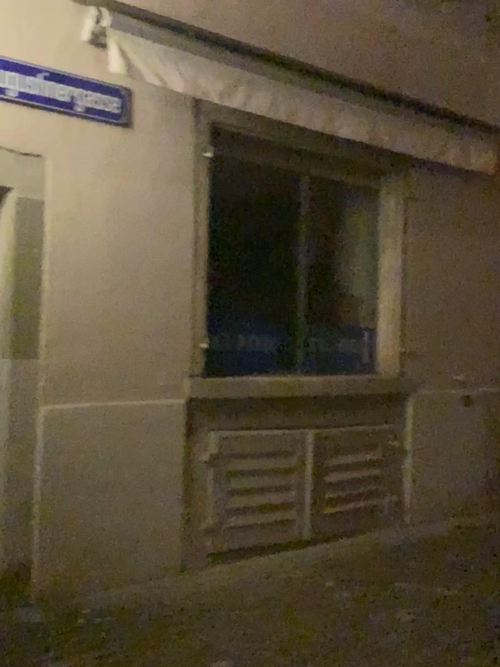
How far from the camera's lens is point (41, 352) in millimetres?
4753

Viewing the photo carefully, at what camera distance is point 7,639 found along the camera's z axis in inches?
161

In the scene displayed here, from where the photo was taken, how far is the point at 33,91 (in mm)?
4631

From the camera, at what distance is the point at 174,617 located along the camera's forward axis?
4465mm

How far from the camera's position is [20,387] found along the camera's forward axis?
469cm

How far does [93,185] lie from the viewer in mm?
4894

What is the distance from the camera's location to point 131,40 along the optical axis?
15.9 ft
